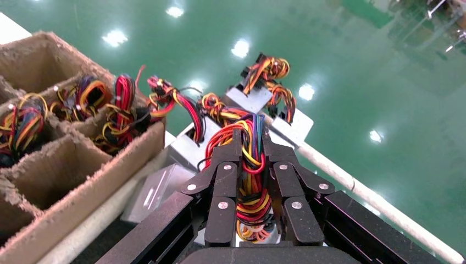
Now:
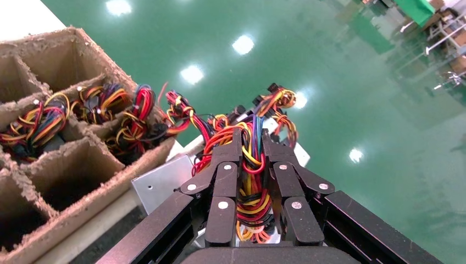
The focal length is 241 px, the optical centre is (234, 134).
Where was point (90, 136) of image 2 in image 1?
[72, 133]
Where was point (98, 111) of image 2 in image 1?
[78, 107]
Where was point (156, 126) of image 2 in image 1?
[138, 110]
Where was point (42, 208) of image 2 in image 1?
[27, 209]
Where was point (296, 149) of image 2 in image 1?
[295, 115]
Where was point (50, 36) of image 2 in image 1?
[20, 43]
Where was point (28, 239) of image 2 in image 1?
[12, 241]
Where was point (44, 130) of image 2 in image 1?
[22, 132]
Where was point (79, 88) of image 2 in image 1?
[56, 88]
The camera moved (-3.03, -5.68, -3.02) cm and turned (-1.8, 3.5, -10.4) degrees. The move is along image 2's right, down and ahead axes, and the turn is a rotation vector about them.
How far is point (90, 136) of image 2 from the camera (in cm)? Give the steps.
Same point in image 1: (72, 133)
Lens distortion: small
With the camera's turn undone = (72, 133) rotated by (1.8, -3.5, 10.4) degrees = (53, 93)
Disparity in y = 93 - 136 = -43 px
Pixels from centre = 93 - 134 = -41 px
Depth = (focal length * move down - pixels from centre * move ahead) / disparity = (241 * (-5.68) - (-41) * (-3.02)) / (-43) = (-1368.88 - 123.82) / (-43) = -1492.7 / (-43) = 34.7 cm
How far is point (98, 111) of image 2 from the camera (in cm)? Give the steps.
Same point in image 1: (78, 107)
Lens distortion: small
With the camera's turn undone = (78, 107) rotated by (1.8, -3.5, 10.4) degrees = (64, 68)
Disparity in y = 68 - 111 = -43 px
Pixels from centre = 68 - 134 = -66 px
Depth = (focal length * move down - pixels from centre * move ahead) / disparity = (241 * (-5.68) - (-66) * (-3.02)) / (-43) = (-1368.88 - 199.32) / (-43) = -1568.2 / (-43) = 36.5 cm
